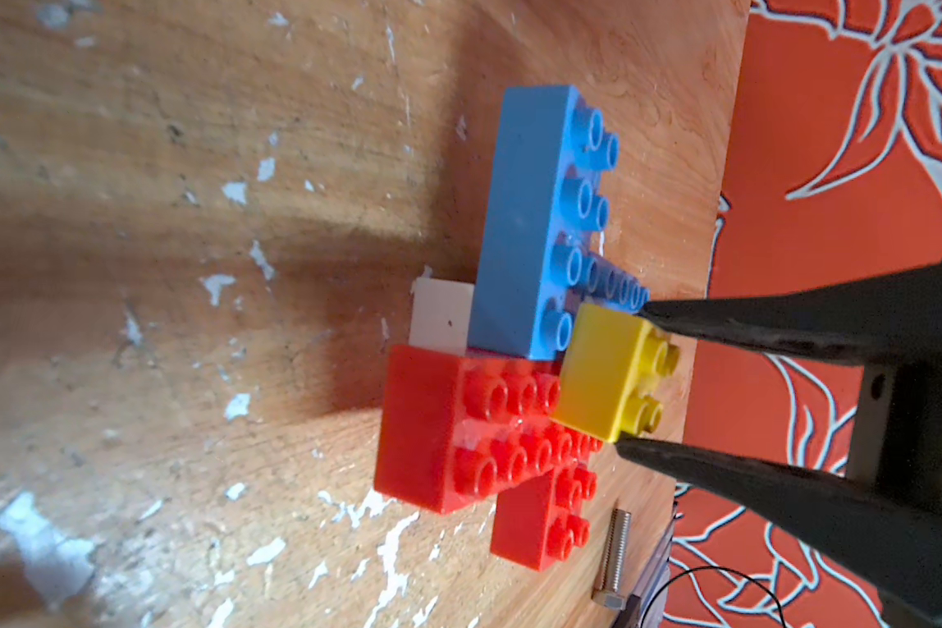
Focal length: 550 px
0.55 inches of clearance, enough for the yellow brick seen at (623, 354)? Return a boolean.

false

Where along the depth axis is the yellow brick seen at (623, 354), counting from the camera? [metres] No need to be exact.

Maybe 0.15 metres.

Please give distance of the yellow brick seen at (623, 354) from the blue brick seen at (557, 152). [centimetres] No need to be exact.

Just about 5 centimetres.

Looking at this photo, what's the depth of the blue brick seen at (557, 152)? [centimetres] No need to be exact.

That's 13 centimetres.

